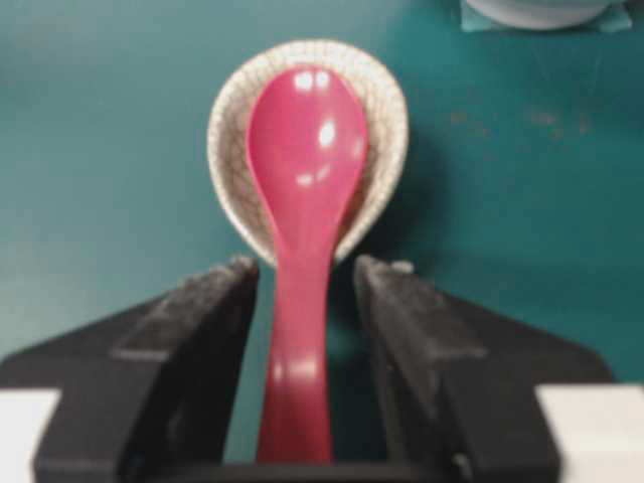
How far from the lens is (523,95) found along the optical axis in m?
0.238

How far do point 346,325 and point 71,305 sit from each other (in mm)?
86

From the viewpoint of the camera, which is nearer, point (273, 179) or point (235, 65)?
point (273, 179)

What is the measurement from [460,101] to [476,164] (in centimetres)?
3.0

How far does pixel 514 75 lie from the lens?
0.798 feet

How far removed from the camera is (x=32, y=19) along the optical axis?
0.281 m

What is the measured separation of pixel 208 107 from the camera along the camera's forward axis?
9.68 inches

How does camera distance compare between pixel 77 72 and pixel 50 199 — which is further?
pixel 77 72

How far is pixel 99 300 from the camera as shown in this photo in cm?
20.5

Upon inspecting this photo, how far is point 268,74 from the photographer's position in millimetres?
217

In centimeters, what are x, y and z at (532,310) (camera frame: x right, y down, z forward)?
(6.3, 1.8, 19.3)

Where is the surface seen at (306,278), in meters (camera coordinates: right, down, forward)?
(-0.003, 0.007, 0.176)

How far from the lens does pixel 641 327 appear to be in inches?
7.38

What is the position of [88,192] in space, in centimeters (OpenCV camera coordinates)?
(-8.0, -2.0, 22.8)

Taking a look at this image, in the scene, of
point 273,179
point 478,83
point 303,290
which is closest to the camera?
point 303,290

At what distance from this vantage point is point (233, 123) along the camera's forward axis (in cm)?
21.0

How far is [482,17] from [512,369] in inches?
8.20

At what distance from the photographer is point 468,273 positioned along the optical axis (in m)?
0.201

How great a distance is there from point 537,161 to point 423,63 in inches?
2.39

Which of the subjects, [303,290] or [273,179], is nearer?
[303,290]

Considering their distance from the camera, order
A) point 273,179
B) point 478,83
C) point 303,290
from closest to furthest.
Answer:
point 303,290
point 273,179
point 478,83

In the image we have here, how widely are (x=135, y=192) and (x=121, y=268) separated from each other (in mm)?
30

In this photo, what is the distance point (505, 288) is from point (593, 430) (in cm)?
12.5
